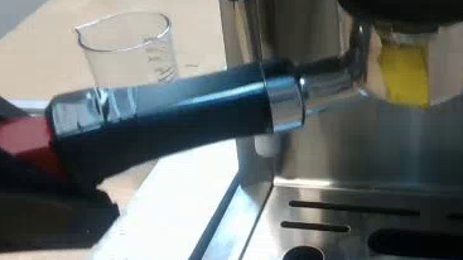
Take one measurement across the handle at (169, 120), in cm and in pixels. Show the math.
Actual size ≈ 7.1 cm
Edge pixels: (54, 144), (269, 101)
Size in pixels = √((269 − 54)² + (144 − 101)²) = 219 px
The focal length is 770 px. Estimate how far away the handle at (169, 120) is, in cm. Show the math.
Depth = focal length × actual size / size in pixels = 770 × 7.1 / 219 = 25.0 cm
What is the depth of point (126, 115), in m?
0.251
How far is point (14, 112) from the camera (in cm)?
26.5
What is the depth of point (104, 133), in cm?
24.9
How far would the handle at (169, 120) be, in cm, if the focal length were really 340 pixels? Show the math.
Depth = focal length × actual size / size in pixels = 340 × 7.1 / 219 = 11.0 cm
